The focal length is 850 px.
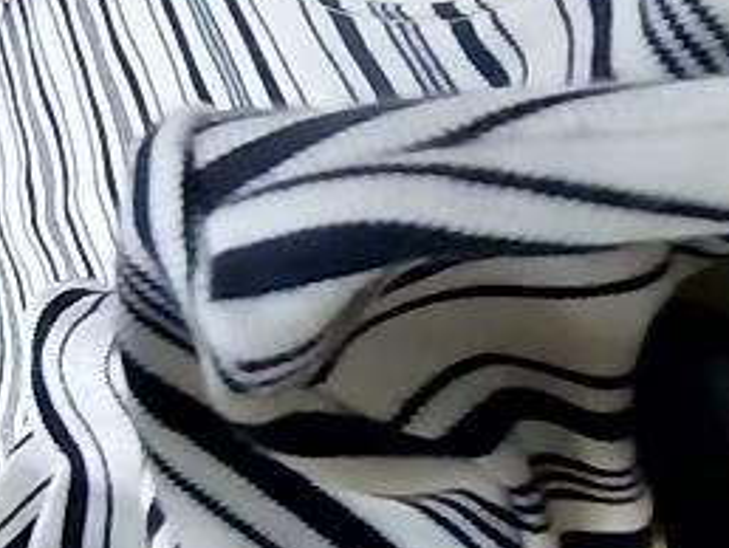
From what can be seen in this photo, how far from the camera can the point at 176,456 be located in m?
0.082

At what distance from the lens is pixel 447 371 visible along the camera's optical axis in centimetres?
8.2

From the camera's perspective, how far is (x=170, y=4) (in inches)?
6.22

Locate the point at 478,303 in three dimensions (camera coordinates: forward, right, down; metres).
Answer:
(0.079, 0.010, 0.003)

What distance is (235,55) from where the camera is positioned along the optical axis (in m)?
0.141

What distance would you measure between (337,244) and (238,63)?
3.44 inches

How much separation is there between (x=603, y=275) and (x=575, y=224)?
1.3 centimetres

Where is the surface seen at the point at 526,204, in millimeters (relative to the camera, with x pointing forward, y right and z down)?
(60, 11, -5)

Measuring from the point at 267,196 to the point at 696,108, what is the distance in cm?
3.1

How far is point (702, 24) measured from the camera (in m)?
0.084

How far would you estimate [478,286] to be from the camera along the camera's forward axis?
77 millimetres

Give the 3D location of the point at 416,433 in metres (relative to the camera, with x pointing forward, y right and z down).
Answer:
(0.084, 0.005, 0.016)

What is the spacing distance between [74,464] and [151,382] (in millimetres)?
74

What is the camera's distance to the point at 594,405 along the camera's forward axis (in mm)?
77

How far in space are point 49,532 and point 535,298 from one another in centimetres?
10.2

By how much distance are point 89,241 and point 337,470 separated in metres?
0.106

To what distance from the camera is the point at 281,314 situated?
0.065m

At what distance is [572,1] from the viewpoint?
0.317ft
